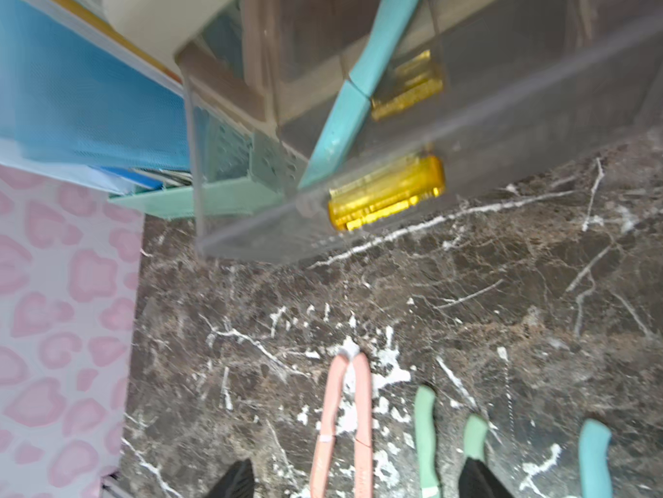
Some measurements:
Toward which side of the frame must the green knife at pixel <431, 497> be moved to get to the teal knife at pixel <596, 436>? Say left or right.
right
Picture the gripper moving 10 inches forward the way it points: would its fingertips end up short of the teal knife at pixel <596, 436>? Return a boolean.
false
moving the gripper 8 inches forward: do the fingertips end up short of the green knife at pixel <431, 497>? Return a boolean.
false
